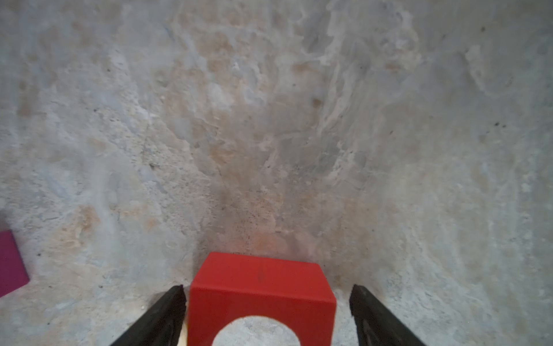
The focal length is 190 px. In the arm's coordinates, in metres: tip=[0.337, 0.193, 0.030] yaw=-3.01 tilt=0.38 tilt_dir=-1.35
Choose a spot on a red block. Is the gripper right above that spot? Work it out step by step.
Red block: pixel (240, 286)
Where the gripper would land: (264, 297)
Error right in the picture ≈ -0.009 m
Error up in the picture ≈ 0.012 m
Picture right, in the arm's axes = (cos(yaw), sin(yaw)) = (cos(-3.01), sin(-3.01)) = (-0.991, -0.131)
Picture up, in the arm's axes = (-sin(yaw), cos(yaw)) = (0.131, -0.991)
Move = error right × picture right + error up × picture up = -0.009 × (-0.991, -0.131) + 0.012 × (0.131, -0.991) = (0.010, -0.011) m
New position = tip + move = (0.337, 0.193) + (0.010, -0.011) = (0.347, 0.182) m
Distance to move = √(0.010² + (-0.011)²) = 0.015 m
Lined up (within 0.02 m)? 0.015 < 0.02, so yes
